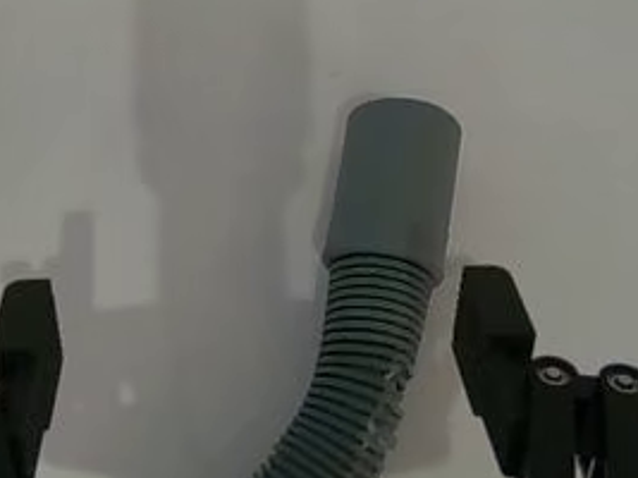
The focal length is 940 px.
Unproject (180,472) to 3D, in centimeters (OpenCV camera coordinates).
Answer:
(-3.3, 5.4, 21.9)

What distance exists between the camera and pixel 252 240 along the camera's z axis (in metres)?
0.233

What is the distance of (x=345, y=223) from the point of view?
212 mm

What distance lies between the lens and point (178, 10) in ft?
0.823

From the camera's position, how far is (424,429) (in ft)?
0.723

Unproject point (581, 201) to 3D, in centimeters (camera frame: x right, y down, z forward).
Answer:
(6.3, -0.9, 23.4)

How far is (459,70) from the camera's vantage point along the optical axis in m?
0.244

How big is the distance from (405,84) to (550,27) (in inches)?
1.60

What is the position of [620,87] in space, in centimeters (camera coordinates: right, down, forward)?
(7.5, -3.8, 24.1)

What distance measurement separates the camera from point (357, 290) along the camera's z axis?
0.672ft

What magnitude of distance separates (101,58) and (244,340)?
86 millimetres

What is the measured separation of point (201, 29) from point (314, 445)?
0.117 m

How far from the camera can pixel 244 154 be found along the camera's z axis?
0.784 ft

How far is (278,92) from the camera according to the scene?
243 millimetres

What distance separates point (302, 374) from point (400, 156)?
2.20 inches

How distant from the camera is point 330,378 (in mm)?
198
